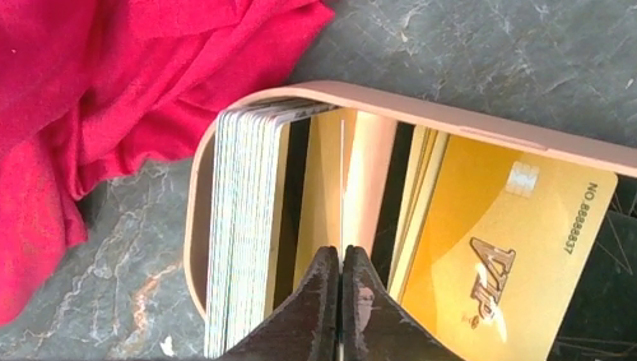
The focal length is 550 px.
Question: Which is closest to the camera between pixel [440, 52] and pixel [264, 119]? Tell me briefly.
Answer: Pixel [264, 119] is in front.

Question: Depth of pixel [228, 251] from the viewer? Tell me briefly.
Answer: Roughly 17.4 centimeters from the viewpoint.

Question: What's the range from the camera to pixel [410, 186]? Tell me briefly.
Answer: About 19.5 centimeters from the camera.

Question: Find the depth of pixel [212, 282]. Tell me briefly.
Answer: It's roughly 17.9 centimeters from the lens.

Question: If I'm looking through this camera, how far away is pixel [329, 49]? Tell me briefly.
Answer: Around 20.6 centimeters.

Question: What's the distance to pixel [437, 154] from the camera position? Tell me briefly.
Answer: It's roughly 18.5 centimeters from the lens.

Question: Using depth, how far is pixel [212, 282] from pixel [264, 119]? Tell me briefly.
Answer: 5.7 centimeters

